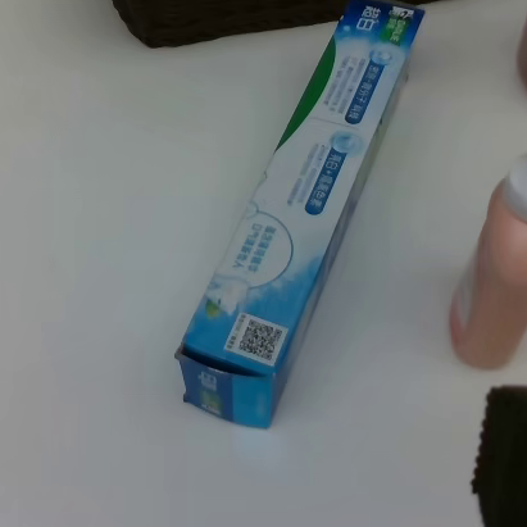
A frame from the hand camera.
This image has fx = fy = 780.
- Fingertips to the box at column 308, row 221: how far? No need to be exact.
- 9 in
